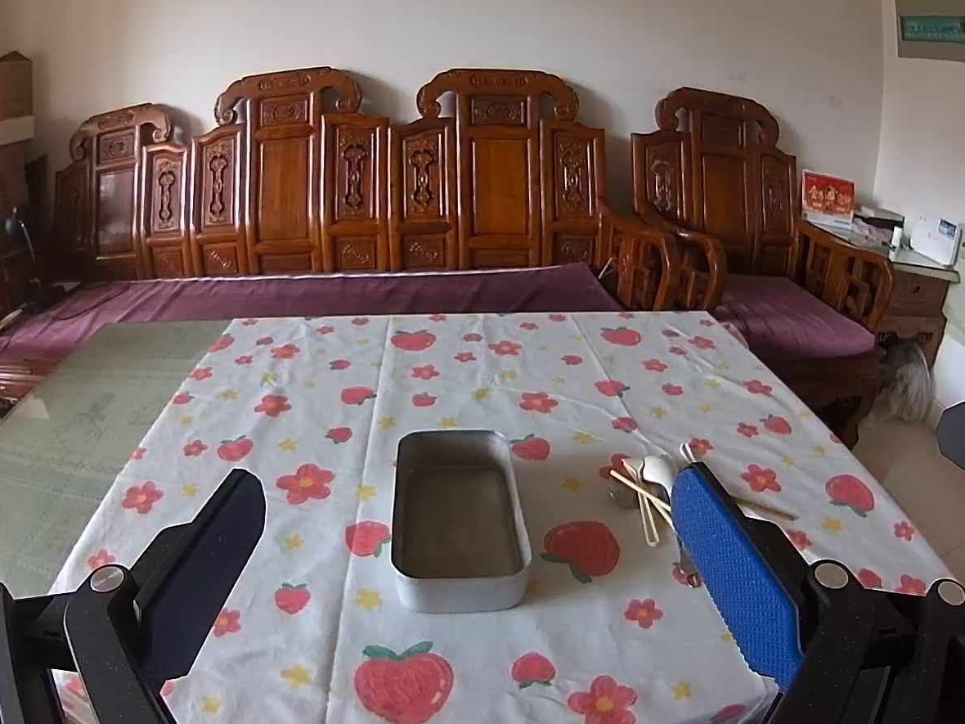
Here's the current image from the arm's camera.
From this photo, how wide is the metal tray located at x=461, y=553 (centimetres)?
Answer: Looks like 13.5 cm.
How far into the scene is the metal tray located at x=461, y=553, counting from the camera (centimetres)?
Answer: Approximately 46.4 cm.
